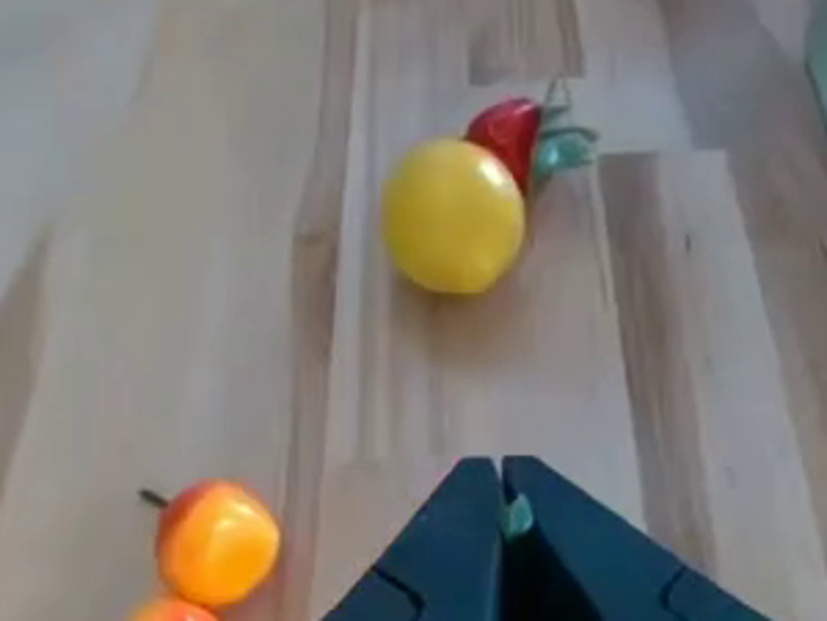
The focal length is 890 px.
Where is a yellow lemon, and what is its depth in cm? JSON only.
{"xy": [453, 205], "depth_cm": 25.8}
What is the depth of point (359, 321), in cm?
28.0
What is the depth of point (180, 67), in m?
0.357
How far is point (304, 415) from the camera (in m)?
0.263
